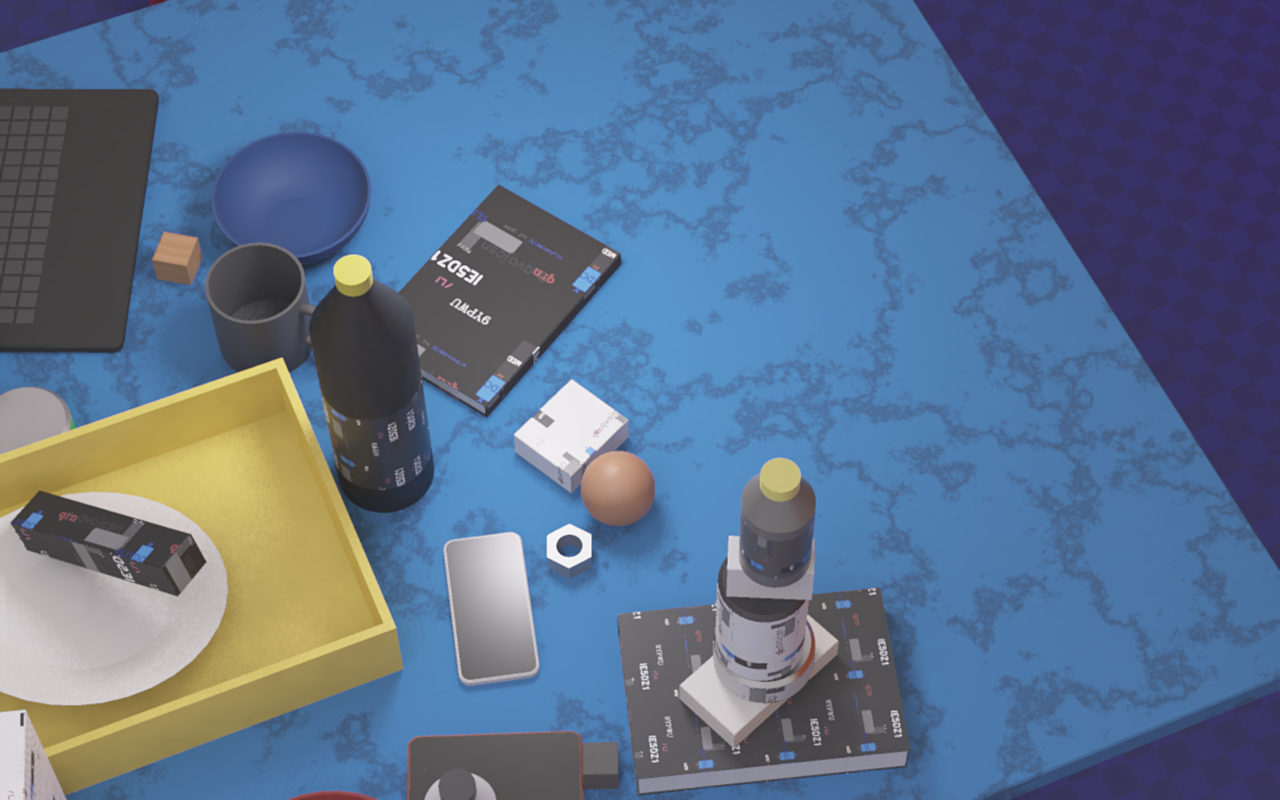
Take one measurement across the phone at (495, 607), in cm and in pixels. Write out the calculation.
True span ≈ 6.8 cm
Edges: (452, 614), (529, 603)
Apparent span = sqrt((529 - 452)^2 + (614 - 603)^2) = 78 px
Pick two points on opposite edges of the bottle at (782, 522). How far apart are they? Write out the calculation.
True span ≈ 5.5 cm
Edges: (740, 520), (813, 525)
Apparent span = sqrt((813 - 740)^2 + (525 - 520)^2) = 73 px
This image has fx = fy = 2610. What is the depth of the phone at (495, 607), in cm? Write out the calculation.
Distance = focal length * true span / apparent span = 2610 * 6.8 / 78 = 227.5 cm
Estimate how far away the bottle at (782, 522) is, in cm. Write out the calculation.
Distance = focal length * true span / apparent span = 2610 * 5.5 / 73 = 196.6 cm
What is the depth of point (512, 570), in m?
2.308
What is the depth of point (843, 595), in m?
2.264
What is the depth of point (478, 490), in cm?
236.3
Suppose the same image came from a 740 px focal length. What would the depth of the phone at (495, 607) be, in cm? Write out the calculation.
Distance = focal length * true span / apparent span = 740 * 6.8 / 78 = 64.5 cm
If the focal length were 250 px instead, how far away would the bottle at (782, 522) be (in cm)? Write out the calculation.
Distance = focal length * true span / apparent span = 250 * 5.5 / 73 = 18.8 cm
